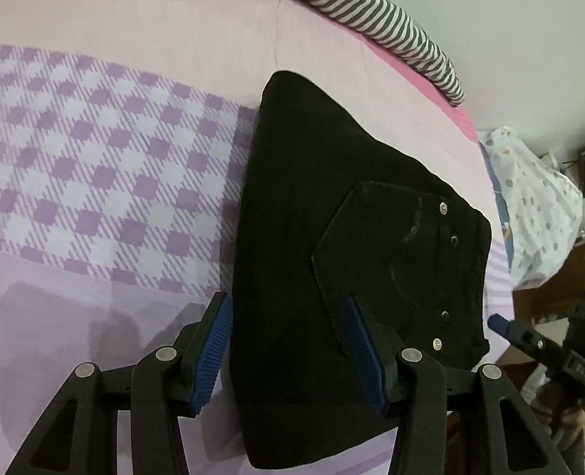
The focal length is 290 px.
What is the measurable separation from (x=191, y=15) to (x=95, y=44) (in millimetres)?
96

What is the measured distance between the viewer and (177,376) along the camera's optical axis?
73 millimetres

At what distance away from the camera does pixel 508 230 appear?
664mm

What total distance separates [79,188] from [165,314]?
0.263 feet

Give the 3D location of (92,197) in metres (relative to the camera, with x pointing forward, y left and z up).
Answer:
(0.120, 0.103, 0.020)

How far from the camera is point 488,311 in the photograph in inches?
14.14

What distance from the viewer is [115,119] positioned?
13.4 centimetres

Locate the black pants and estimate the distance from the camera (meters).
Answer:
(332, 263), 0.156 meters

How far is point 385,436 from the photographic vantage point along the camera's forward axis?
18.4 centimetres

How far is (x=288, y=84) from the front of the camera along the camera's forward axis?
6.06 inches

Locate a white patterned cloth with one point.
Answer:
[536,213]

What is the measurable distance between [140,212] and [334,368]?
5.25 inches

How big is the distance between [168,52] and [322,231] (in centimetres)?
17.0

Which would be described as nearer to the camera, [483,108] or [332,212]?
[332,212]

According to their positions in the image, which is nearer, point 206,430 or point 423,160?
point 206,430

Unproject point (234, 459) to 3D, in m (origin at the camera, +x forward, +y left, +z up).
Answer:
(0.121, 0.031, -0.124)

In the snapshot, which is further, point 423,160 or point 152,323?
point 423,160

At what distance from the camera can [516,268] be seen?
720 mm

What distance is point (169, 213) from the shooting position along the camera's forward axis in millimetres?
143
